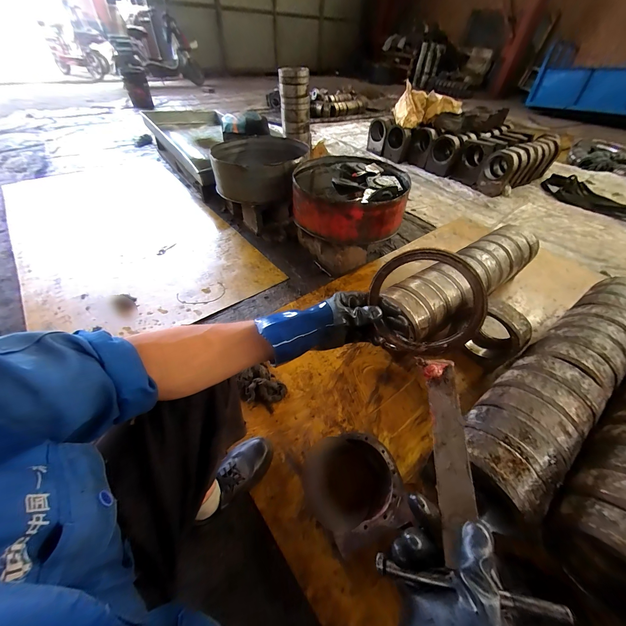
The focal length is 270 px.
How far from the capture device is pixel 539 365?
2.565ft

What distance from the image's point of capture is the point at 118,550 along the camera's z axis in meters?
0.29

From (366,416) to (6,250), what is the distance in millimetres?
1660

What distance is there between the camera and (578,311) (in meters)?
0.96

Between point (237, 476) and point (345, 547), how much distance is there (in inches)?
11.54

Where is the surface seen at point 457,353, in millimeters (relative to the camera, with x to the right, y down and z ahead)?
(557, 155, 1033)

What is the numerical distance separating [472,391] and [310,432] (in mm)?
604

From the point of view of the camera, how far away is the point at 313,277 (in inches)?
53.15

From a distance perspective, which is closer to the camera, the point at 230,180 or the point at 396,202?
the point at 396,202

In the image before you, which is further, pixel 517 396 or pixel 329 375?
pixel 329 375

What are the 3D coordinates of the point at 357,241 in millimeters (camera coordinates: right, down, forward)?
(202, -320, 1207)

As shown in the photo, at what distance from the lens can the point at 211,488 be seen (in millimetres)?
603

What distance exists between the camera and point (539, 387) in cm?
71.8

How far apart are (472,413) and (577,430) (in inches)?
8.80

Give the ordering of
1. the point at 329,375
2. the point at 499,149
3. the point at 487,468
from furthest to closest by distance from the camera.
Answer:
the point at 499,149 → the point at 329,375 → the point at 487,468

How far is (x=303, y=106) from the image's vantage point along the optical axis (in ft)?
5.49

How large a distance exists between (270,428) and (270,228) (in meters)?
1.09

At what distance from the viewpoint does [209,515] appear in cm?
60.6

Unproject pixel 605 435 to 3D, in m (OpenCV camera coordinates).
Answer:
(0.779, 0.327, 0.716)

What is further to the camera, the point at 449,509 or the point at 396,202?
the point at 396,202

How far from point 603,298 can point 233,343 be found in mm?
1294

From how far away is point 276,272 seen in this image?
1333 millimetres

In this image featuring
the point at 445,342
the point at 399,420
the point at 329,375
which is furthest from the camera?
the point at 329,375
